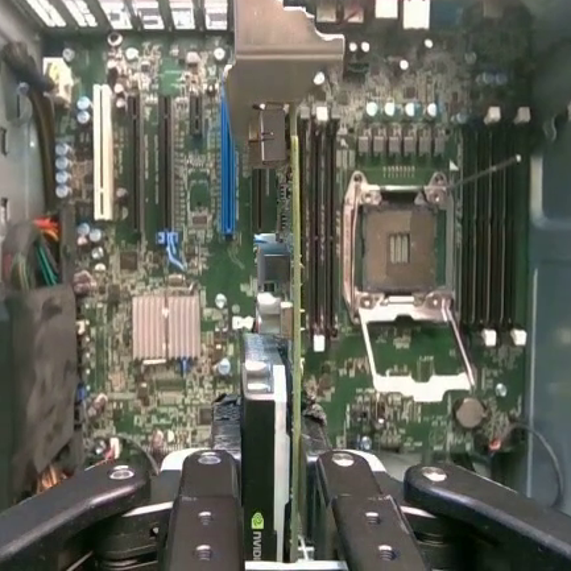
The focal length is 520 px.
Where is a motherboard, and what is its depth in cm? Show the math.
Position in the image: (410, 178)
Opposite edges: (78, 257), (526, 222)
Size in the image = sqrt((526 - 78)**2 + (257 - 222)**2) = 449 px
Real size ~ 30.7 cm
Depth = focal length * real size / size in the image = 520 * 30.7 / 449 = 35.6 cm
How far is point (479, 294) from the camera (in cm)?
35.4
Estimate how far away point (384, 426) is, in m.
0.359
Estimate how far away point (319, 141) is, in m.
0.346
